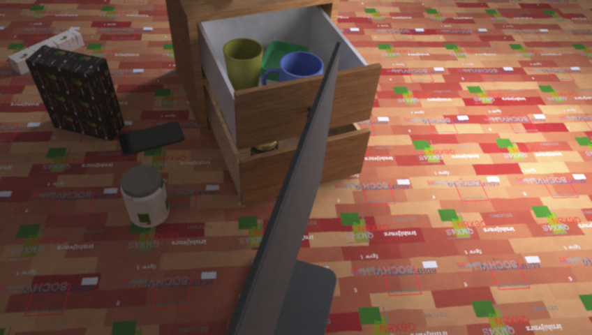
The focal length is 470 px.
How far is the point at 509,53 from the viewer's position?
1532 millimetres

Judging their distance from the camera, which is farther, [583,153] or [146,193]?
[583,153]

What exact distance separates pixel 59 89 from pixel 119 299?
1.678 ft

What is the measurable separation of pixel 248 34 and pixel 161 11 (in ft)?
2.075

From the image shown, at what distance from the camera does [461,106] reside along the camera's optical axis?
4.362 ft

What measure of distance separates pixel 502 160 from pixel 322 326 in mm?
658

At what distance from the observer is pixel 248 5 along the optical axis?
0.983 metres

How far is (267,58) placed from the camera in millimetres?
1113

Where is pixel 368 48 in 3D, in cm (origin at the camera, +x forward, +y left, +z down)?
(150.3, -23.2, -38.3)

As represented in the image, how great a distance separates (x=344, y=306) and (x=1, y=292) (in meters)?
0.645

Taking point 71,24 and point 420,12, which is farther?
point 420,12

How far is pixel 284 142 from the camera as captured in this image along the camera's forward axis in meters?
1.161

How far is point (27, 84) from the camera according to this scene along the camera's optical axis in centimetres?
128.3

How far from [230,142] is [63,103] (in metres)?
0.431

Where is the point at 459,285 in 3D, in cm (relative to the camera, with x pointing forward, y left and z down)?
(94.1, -32.8, 23.7)

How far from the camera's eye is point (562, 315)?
91.0 cm

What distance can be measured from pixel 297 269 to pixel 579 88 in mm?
1079

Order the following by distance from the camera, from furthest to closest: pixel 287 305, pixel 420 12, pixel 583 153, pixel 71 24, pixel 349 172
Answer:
pixel 420 12
pixel 71 24
pixel 583 153
pixel 349 172
pixel 287 305

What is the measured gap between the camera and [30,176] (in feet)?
3.499

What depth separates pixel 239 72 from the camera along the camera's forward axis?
945 mm

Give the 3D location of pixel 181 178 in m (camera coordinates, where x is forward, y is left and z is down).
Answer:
(1.088, 0.267, 0.025)

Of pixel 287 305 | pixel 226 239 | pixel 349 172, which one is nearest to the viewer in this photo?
pixel 287 305

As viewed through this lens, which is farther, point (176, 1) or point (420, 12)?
point (420, 12)
